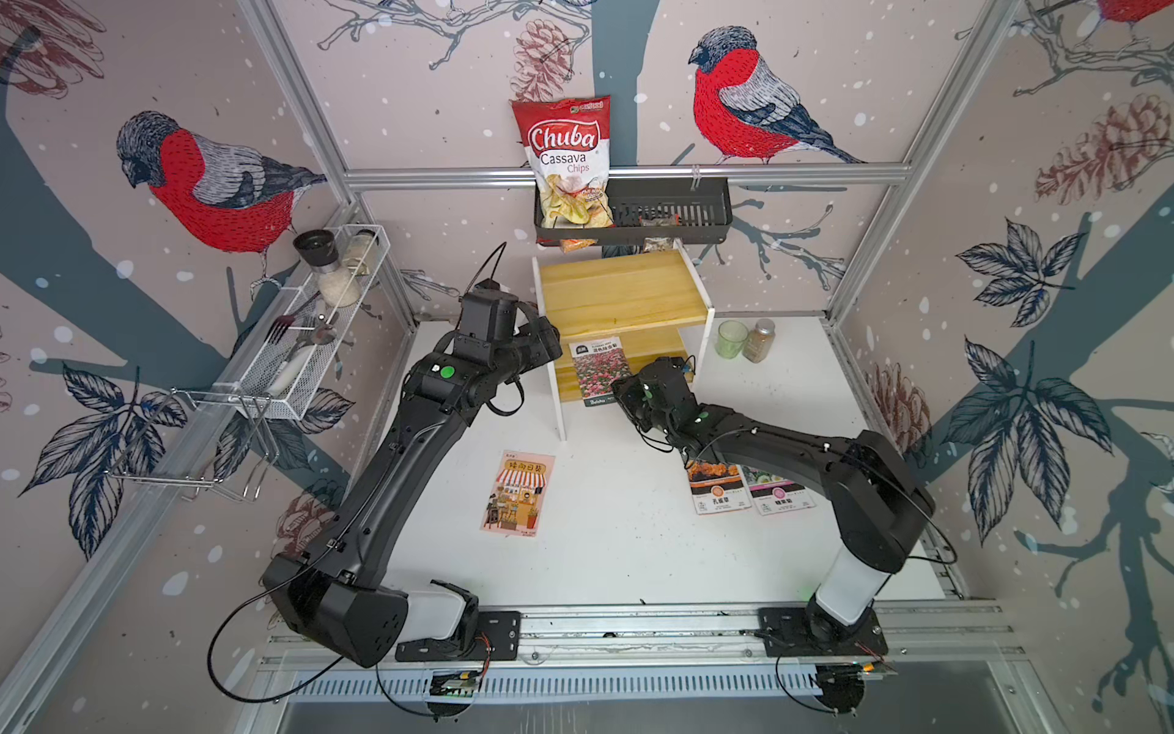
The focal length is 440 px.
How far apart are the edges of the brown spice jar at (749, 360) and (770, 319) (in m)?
0.11
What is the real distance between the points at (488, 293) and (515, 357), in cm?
9.6
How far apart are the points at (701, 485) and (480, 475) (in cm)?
46.4
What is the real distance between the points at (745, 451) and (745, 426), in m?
0.04
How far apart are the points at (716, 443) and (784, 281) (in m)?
0.76
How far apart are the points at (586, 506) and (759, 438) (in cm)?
44.0
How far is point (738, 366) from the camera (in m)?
1.13
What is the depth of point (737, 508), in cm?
88.7
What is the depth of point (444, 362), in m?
0.51
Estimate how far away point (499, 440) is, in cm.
98.7
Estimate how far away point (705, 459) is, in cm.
66.0
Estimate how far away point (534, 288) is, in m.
0.79
